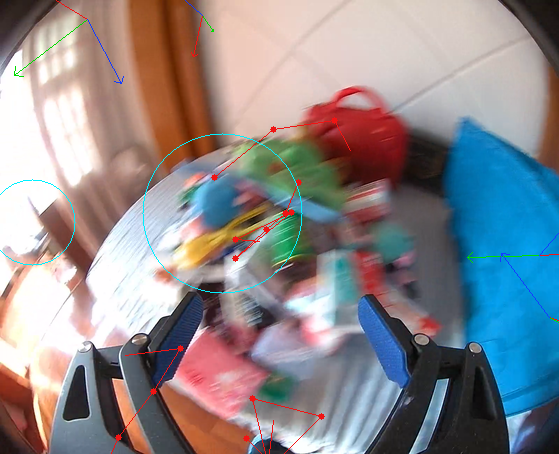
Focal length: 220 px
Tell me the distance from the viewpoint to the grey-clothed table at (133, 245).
51.2 cm
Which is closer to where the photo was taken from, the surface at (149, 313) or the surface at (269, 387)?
the surface at (269, 387)
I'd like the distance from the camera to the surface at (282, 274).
29.9 cm
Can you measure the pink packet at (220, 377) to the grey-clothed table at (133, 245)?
46.6 cm
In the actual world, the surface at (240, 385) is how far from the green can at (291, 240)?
21.2 cm
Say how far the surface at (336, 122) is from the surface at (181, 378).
60.3 cm
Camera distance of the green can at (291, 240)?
28.9 cm
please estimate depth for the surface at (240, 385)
22.9 cm
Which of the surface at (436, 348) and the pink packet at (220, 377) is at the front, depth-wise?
the surface at (436, 348)
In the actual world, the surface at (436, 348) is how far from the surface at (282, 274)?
24.7 cm
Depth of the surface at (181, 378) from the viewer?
22.2 cm
